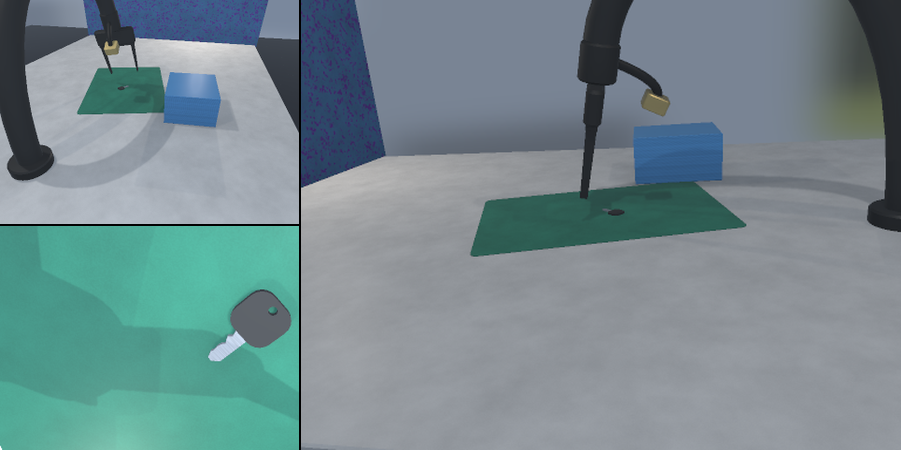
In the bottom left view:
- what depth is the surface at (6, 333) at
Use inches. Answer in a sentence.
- Measured from the camera, the surface at (6, 333) is 7.9 in away.
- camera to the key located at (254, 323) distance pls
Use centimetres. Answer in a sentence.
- The z-distance from the camera to the key located at (254, 323) is 15.9 cm.
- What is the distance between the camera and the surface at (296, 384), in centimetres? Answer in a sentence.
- The z-distance from the camera to the surface at (296, 384) is 16.8 cm.
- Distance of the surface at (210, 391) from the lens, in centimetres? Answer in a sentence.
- The camera is separated from the surface at (210, 391) by 18.2 cm.
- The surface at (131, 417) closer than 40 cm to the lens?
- Yes.
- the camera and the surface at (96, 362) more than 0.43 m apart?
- No.
